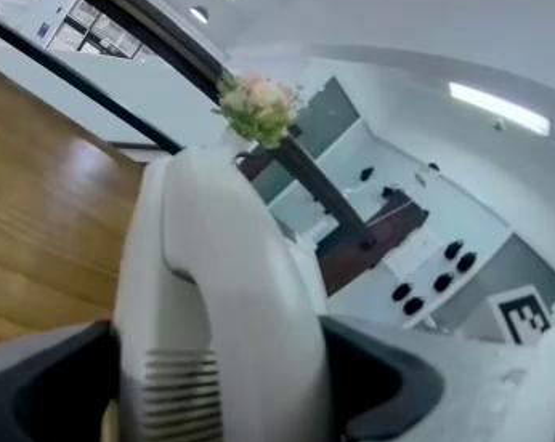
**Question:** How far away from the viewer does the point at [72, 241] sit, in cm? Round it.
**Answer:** around 22 cm

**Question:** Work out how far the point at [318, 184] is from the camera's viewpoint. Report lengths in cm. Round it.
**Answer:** around 81 cm

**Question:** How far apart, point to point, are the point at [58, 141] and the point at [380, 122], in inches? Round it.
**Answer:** around 176 in

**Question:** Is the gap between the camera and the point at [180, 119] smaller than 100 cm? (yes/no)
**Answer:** no

